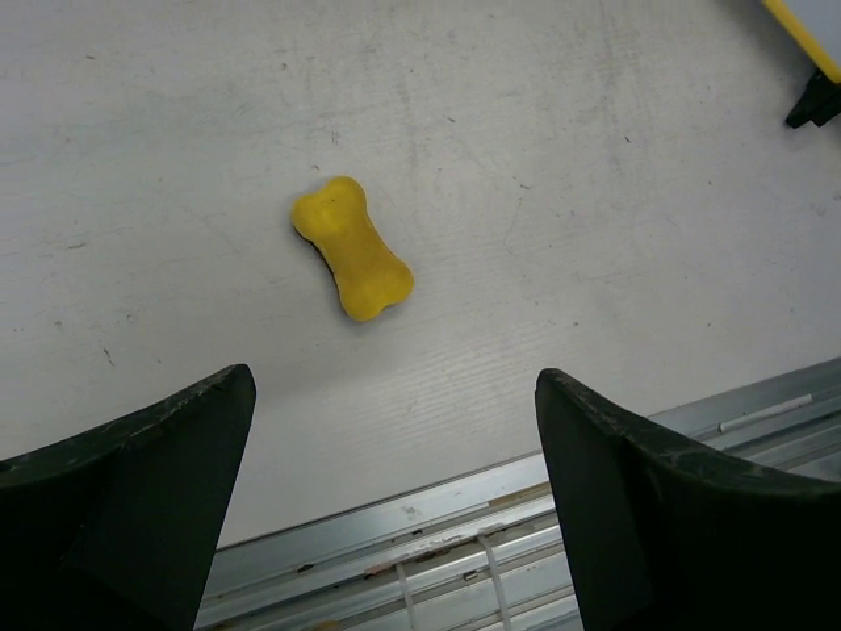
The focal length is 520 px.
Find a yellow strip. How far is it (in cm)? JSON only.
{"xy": [810, 45], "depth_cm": 30.3}
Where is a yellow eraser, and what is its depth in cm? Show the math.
Pixel: (331, 217)
Edges: (319, 191), (386, 307)
Apparent size = sqrt((386 - 319)^2 + (307 - 191)^2) = 134 px
True size: about 6.9 cm
Distance = focal length * true size / apparent size = 520 * 6.9 / 134 = 26.8 cm
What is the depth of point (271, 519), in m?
0.287
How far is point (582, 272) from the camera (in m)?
0.311
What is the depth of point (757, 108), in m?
0.325
